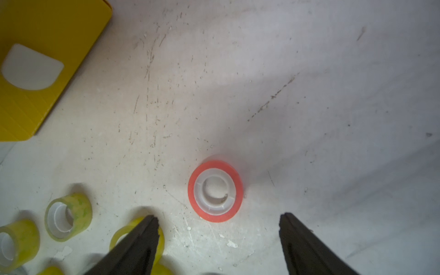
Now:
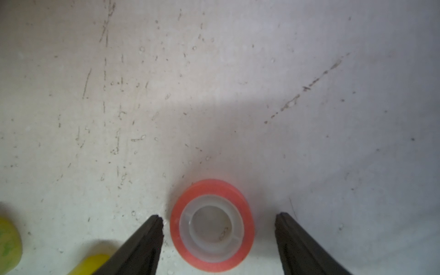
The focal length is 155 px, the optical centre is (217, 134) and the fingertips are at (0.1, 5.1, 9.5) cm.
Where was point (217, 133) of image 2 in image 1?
[217, 129]
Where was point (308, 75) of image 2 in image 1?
[274, 88]
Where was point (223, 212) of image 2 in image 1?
[222, 181]
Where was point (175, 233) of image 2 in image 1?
[191, 197]
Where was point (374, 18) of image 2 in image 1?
[313, 50]
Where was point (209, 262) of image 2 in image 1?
[214, 215]
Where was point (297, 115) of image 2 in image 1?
[268, 114]
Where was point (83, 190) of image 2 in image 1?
[132, 172]
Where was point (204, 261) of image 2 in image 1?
[211, 215]
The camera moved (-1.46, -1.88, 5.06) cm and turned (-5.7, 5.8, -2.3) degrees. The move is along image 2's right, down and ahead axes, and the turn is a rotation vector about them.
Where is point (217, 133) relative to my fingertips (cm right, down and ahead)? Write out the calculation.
In image 1: (217, 129)
Lens distortion: small
With the camera's turn undone = (217, 129) rotated by (5.7, -5.8, 2.3) degrees = (202, 113)
Disparity in y = 113 − 133 = -20 px
Pixels from centre = 113 − 134 = -21 px
Depth = (focal length × move down − pixels from centre × move ahead) ÷ disparity = (155 × (-1.88) − (-21) × 5.06) ÷ (-20) = (-291.4 − (-106.26)) ÷ (-20) = -185.14 ÷ (-20) = 9.3 cm
Right of the camera = (x − centre x) × depth ÷ focal length = (217 − 217) × 9.3 ÷ 155 = 0.0 cm
Down from the camera = (y − centre y) × depth ÷ focal length = (133 − 134) × 9.3 ÷ 155 = -0.1 cm
Offset = (right, down, depth) − fingertips = (0.0, -0.1, 9.3) − (0.1, 5.1, 9.5) = (-0.1, -5.2, -0.2) cm
If I closed now, would that point be between the fingertips? no
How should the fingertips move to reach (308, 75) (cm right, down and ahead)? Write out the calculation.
In image 1: (274, 88)
Lens distortion: small
With the camera's turn undone = (274, 88) rotated by (5.7, -5.8, 2.3) degrees = (260, 75)
Disparity in x = 260 − 308 = -48 px
Pixels from centre = 260 − 217 = 43 px
Depth = (focal length × move right − pixels from centre × move ahead) ÷ disparity = (155 × (-1.46) − 43 × 5.06) ÷ (-48) = (-226.3 − 217.58) ÷ (-48) = -443.88 ÷ (-48) = 9.2 cm
Right of the camera ≈ 5.5 cm
Down from the camera ≈ -3.3 cm
Offset = (right, down, depth) − fingertips = (5.5, -3.3, 9.2) − (0.1, 5.1, 9.5) = (5.4, -8.4, -0.3) cm
If I closed now, would that point be between the fingertips? no
